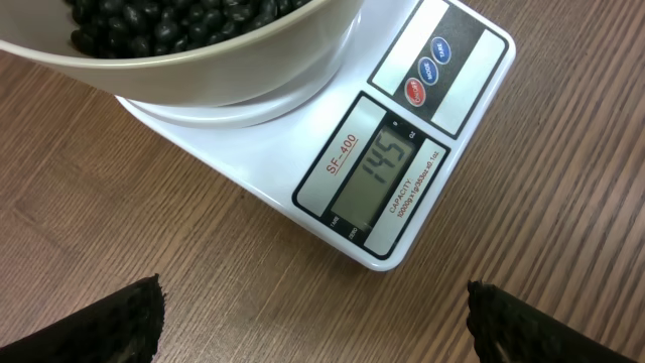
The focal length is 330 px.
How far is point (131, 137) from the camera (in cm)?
18.8
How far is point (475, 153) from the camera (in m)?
0.186
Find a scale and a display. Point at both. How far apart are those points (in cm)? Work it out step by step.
Scale: pixel (348, 161), depth ~ 16.3 cm
Display: pixel (390, 150), depth ~ 16.6 cm
Difference in the image plane ~ 2.2 cm
Depth difference = 16.6 - 16.3 = 0.3 cm
Straight-line distance = sqrt(difference in the image plane**2 + depth difference**2) = sqrt(2.2**2 + 0.3**2) = 2.2 cm
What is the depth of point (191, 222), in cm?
17.8
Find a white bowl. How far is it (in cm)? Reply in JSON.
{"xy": [218, 75], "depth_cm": 9.6}
